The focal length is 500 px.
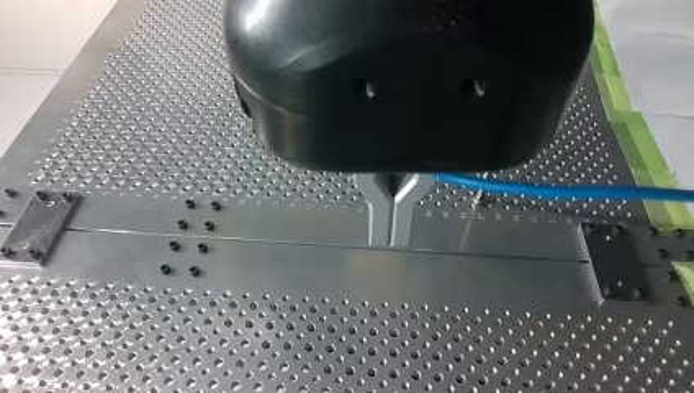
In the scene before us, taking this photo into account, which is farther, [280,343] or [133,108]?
[133,108]

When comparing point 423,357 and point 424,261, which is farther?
point 424,261

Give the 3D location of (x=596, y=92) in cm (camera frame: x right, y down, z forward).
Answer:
(35.6, -17.4, 72.9)

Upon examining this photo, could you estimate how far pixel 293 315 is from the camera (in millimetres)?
488

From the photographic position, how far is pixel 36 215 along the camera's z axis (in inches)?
22.01

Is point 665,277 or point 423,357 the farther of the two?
point 665,277

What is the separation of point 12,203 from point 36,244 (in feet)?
0.268

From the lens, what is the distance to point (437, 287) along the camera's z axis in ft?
1.678

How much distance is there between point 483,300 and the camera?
1.650 feet

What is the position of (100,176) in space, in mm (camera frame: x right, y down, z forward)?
(-305, -44, 605)

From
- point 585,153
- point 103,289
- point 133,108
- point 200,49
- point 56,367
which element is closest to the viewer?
point 56,367

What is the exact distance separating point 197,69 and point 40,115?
0.723ft

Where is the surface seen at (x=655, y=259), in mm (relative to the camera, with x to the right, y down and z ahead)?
(326, 51, 538)

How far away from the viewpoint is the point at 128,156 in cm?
62.9

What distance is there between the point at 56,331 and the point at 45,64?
19.26 inches

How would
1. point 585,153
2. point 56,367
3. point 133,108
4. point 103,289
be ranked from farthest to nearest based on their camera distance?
point 133,108 → point 585,153 → point 103,289 → point 56,367

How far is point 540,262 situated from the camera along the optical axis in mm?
534

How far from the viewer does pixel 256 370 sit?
451mm

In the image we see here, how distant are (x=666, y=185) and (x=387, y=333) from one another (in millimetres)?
404

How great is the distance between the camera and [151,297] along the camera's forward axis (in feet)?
1.636

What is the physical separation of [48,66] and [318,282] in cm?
57.9

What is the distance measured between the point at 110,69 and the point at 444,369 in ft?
2.098

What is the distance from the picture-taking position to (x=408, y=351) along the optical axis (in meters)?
0.466
